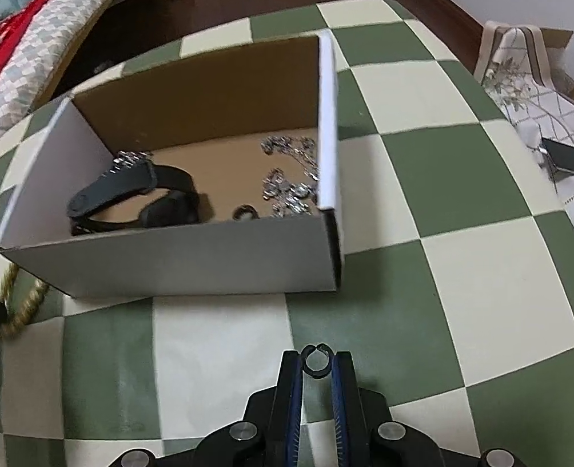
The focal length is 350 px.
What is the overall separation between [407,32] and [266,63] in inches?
7.24

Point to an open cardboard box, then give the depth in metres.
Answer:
[182, 261], 0.150 metres

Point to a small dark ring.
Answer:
(246,213)

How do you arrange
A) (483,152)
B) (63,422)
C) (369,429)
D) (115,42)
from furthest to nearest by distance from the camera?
(115,42)
(483,152)
(63,422)
(369,429)

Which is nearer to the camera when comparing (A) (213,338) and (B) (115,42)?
(A) (213,338)

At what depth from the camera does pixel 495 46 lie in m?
0.508

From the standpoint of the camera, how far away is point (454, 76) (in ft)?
0.800

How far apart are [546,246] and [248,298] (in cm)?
17.2

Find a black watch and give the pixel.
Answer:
(130, 198)

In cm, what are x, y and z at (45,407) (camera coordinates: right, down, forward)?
(-16.1, 10.5, 16.8)

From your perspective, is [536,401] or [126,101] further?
[126,101]

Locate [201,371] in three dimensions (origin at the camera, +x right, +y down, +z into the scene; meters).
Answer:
(-0.044, 0.068, 0.166)

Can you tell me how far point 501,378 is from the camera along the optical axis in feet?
0.444

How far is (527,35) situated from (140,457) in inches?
30.95

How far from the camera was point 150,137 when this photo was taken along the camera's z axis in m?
0.236

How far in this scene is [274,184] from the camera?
21.2 cm

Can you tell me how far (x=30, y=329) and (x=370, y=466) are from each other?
248mm

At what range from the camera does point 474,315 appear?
0.153 m

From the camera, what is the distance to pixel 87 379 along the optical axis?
0.570 feet

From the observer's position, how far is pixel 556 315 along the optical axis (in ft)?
0.469
